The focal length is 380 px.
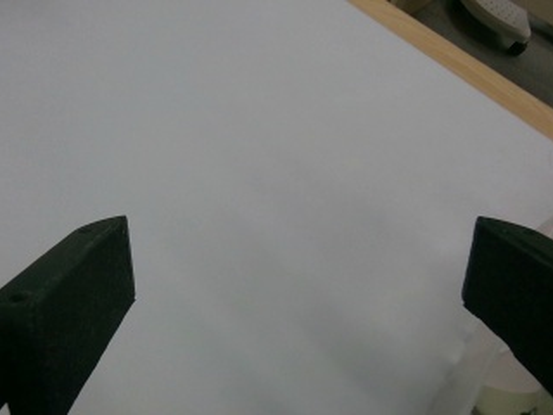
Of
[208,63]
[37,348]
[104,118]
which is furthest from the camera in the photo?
[208,63]

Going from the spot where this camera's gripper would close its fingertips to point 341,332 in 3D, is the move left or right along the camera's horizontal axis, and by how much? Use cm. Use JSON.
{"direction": "right", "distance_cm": 3.3}

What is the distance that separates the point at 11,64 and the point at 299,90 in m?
0.23

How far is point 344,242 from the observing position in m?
0.25

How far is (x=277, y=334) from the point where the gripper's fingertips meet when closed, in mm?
120

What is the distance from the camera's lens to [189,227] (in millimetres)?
236

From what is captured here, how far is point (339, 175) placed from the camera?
0.930 ft

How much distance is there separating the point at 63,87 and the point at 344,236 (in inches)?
9.15

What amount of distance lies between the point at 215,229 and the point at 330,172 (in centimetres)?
10.0

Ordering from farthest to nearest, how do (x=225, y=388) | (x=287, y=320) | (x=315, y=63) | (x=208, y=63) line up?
1. (x=315, y=63)
2. (x=208, y=63)
3. (x=287, y=320)
4. (x=225, y=388)

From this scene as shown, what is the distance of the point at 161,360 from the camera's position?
0.19 meters

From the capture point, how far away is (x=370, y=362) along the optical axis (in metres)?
0.22

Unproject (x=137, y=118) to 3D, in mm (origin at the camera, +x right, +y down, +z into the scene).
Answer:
(-102, -65, 272)

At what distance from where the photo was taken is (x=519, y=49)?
1.62 metres

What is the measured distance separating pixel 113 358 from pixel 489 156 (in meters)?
0.33

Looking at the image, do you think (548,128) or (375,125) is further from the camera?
(548,128)

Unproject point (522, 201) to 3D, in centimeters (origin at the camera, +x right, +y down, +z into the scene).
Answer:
(20.0, -0.5, 31.0)

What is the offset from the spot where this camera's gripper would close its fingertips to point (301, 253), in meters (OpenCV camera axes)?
(0.011, 0.023, 0.131)

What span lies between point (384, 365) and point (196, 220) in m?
0.14

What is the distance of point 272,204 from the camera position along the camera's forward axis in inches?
10.15

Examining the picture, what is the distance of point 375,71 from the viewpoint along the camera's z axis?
1.181 ft

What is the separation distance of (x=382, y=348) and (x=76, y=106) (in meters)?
0.26

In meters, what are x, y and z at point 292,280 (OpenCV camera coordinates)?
(0.010, 0.045, 0.232)

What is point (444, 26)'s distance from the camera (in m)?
1.62

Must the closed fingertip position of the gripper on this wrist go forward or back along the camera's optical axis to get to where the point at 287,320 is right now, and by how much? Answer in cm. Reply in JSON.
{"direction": "forward", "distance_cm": 10.6}

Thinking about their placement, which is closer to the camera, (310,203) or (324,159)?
(310,203)

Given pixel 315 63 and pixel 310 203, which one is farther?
pixel 315 63
